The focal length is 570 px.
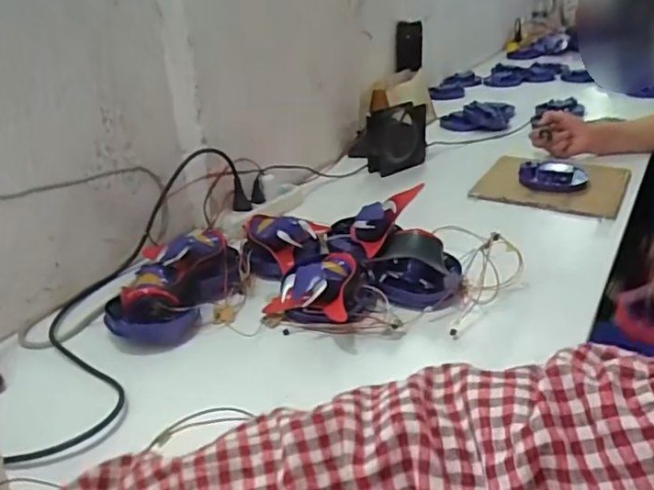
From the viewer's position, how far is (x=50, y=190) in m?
0.673

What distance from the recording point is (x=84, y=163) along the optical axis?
28.43 inches

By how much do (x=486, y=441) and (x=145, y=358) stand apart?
1.470ft

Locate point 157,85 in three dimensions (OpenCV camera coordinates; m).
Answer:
(-0.234, -0.219, 0.779)

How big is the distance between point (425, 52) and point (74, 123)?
1119 mm

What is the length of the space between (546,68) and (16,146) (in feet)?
5.226

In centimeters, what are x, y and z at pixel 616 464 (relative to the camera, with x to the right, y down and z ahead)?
(11.3, 8.6, 22.9)

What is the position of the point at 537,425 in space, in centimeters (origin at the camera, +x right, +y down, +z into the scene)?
(8.7, 7.5, 24.2)

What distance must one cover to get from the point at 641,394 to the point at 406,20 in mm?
1230

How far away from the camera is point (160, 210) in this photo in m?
0.853

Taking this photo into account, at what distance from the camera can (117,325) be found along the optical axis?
25.04 inches

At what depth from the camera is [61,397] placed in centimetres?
57.7

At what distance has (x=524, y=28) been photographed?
7.369ft

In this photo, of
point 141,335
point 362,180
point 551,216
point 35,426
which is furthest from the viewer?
point 362,180

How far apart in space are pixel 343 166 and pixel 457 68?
0.996m

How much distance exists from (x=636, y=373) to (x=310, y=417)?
0.145 m

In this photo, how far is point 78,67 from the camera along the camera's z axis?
69.5 centimetres

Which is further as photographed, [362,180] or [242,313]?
[362,180]

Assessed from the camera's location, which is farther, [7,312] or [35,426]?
[7,312]

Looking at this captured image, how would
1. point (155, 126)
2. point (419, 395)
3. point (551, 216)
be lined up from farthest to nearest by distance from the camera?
1. point (551, 216)
2. point (155, 126)
3. point (419, 395)

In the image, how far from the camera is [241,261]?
76.9cm

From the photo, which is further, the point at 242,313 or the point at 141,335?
the point at 242,313

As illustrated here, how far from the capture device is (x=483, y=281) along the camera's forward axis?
68.9 centimetres
